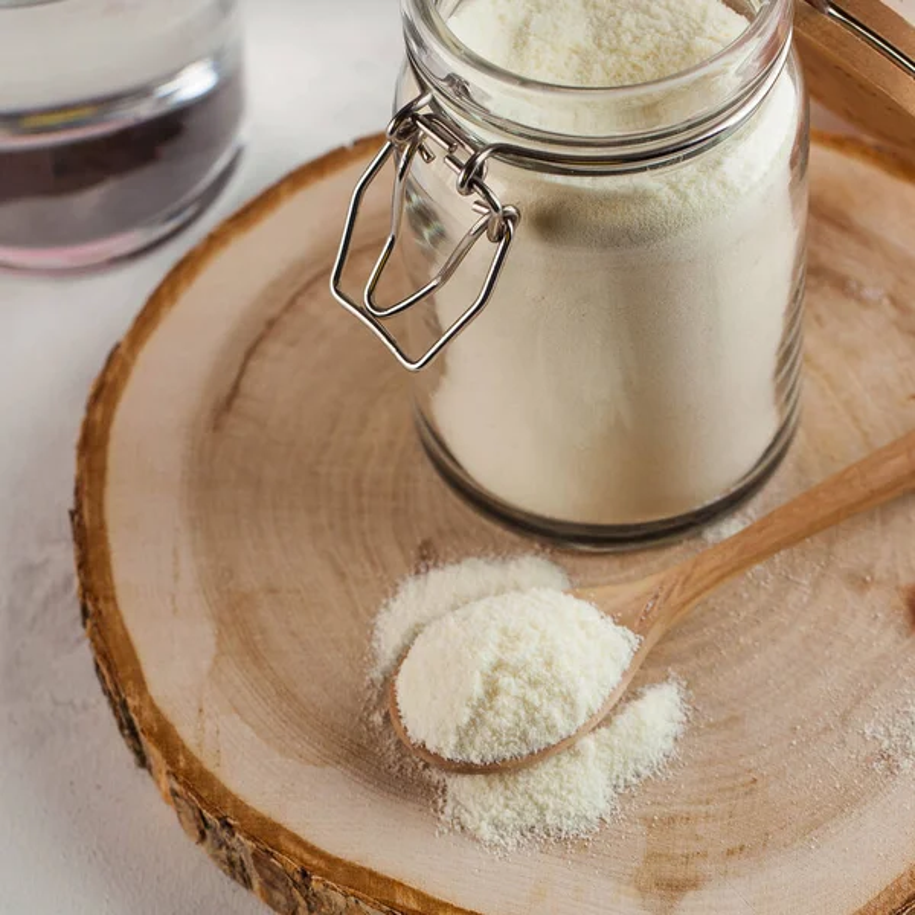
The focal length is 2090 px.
Width of the metal wire clasp please.
=> 3.2 centimeters
How far does the camera sit from the metal wire clasp?
=> 39.8 centimeters
